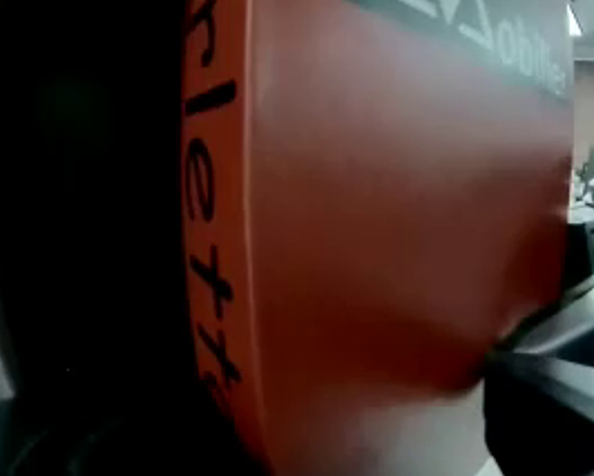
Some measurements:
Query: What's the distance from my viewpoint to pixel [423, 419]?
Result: about 10 cm
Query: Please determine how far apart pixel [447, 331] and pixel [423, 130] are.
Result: about 6 cm
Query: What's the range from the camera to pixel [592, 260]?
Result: about 14 cm
